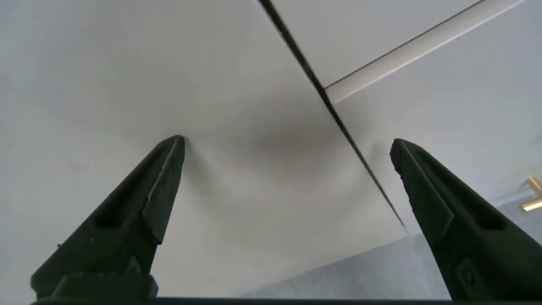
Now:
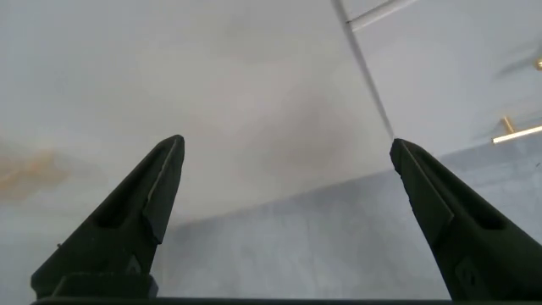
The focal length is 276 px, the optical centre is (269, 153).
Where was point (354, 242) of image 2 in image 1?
out of view
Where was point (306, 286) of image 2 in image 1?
out of view
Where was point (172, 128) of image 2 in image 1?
hidden
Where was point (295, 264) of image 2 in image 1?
out of view
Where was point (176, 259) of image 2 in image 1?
out of view
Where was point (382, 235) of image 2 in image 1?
out of view
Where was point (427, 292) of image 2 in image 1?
out of view
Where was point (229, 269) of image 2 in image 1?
out of view
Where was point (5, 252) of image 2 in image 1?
out of view
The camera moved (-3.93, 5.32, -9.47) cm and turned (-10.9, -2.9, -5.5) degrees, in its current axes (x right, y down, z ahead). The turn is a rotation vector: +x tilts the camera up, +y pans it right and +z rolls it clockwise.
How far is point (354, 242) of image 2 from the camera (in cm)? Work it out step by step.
Match in image 1: out of view, so can't triangulate
Estimated depth ~ 69.3 cm
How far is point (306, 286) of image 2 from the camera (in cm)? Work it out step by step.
Match in image 1: out of view, so can't triangulate
Estimated depth ~ 71.9 cm
